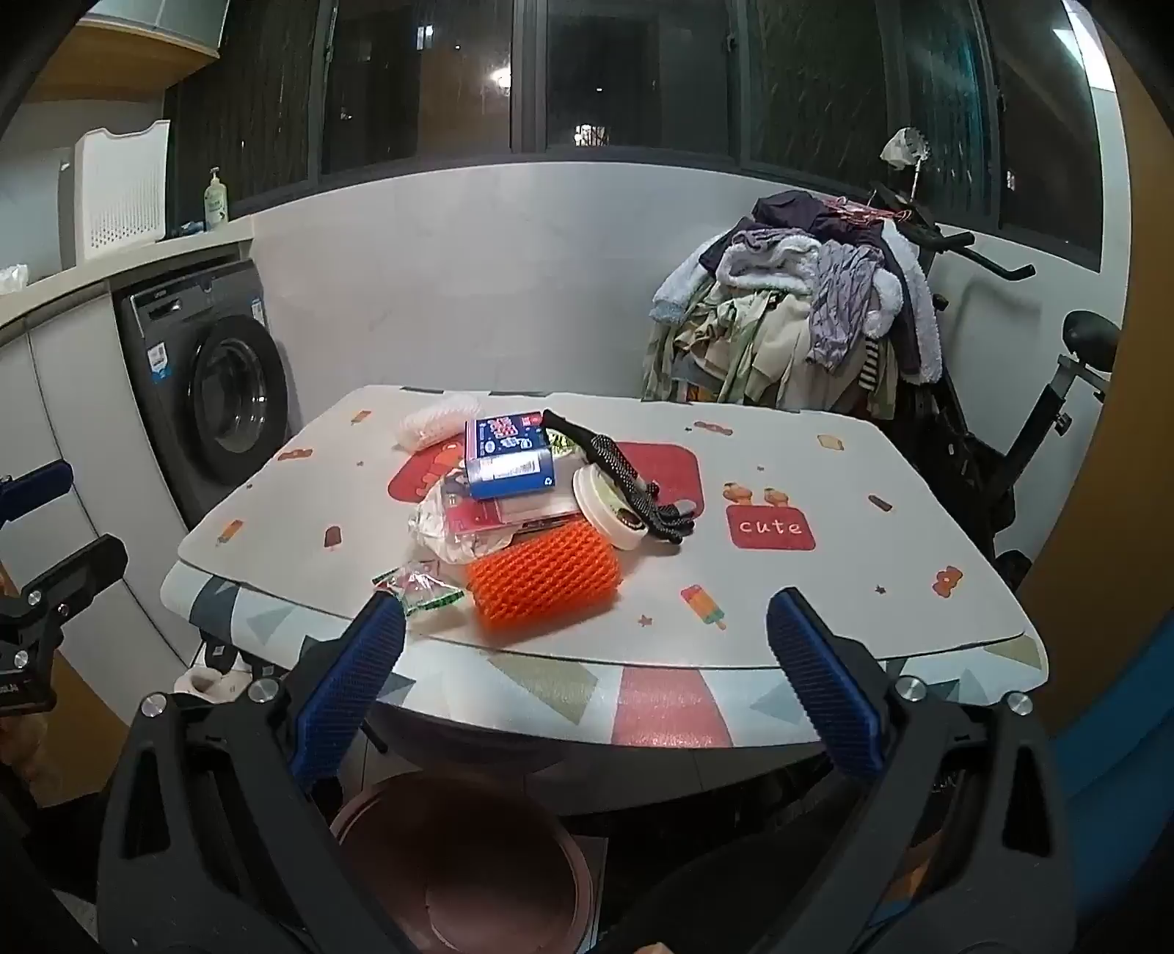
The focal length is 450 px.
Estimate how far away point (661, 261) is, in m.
1.267
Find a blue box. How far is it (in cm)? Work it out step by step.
Location: (507, 452)
Endpoints: (465, 461), (550, 449)
Apparent span = sqrt((550 - 465)^2 + (461 - 449)^2) = 86 px
True span: about 7.6 cm
Depth = focal length * true span / apparent span = 450 * 7.6 / 86 = 39.8 cm
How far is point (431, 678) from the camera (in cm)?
30.7
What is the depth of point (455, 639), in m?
0.337
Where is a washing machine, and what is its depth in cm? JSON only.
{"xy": [205, 369], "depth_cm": 83.4}
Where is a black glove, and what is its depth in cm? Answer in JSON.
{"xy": [666, 521], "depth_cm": 44.9}
